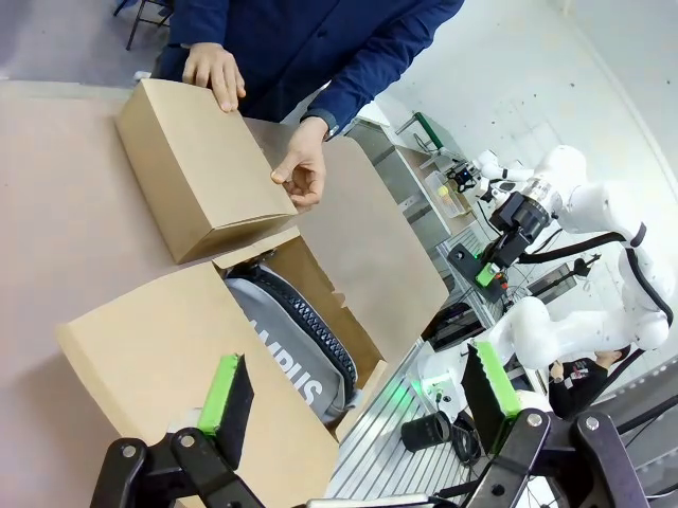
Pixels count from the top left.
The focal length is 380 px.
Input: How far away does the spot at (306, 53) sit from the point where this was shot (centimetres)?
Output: Approximately 69.7 cm.
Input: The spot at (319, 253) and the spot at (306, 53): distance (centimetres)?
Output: ~40.5 cm
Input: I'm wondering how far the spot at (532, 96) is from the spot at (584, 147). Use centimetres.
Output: approx 65.5 cm
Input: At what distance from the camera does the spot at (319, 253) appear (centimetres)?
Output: The depth is 71.6 cm.
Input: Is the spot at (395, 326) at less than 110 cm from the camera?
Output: yep
